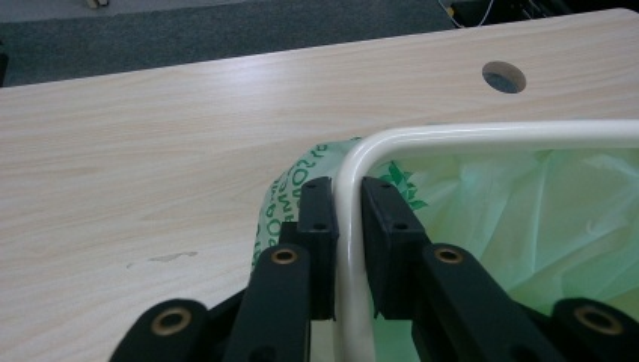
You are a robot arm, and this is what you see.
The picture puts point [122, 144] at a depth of 11.6 inches.
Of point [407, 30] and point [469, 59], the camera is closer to point [469, 59].
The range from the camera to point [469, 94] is 13.8 inches.
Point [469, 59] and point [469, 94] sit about 2.2 inches from each other.
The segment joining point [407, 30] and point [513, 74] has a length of 45.0 inches.
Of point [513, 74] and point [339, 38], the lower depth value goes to point [513, 74].
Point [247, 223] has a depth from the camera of 10.5 inches.
